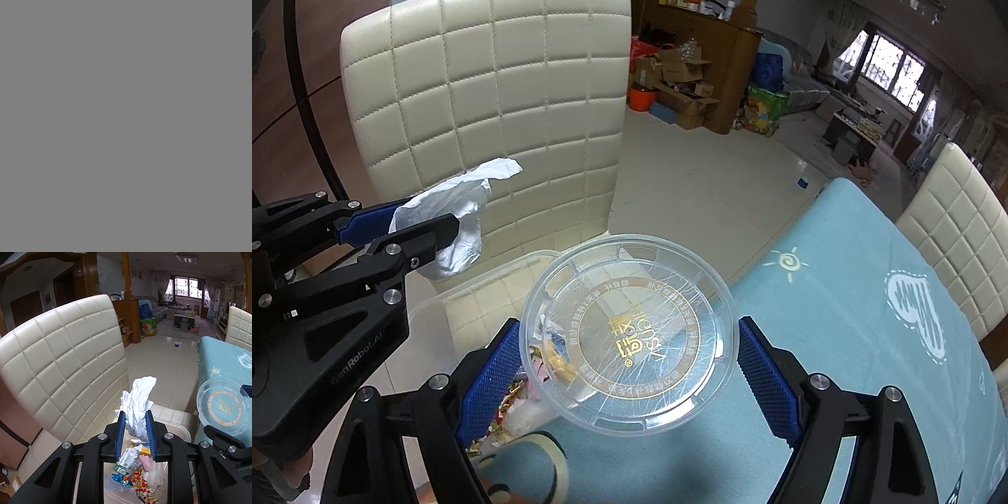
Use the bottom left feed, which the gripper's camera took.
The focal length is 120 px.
* **sensor-to-blue tablecloth at [232, 360] distance:** 0.286 m.
* **estimated depth of the point at [57, 331]:** 0.237 m.
* **est. distance the cream quilted chair at [57, 360] to the crumpled white tissue at [139, 399]:** 0.230 m.
* **distance from camera to the crumpled white tissue at [139, 399]:** 0.126 m.
* **farther of the point at [214, 443] and the cream quilted chair at [57, 360]:** The cream quilted chair at [57, 360].
* **the point at [62, 420] camera depth:** 0.273 m.
* **nearest to cam (the point at [146, 380]|the point at [168, 411]):** The point at [146, 380].
* **real distance the blue tablecloth at [232, 360] to the point at [164, 467]:** 0.454 m.
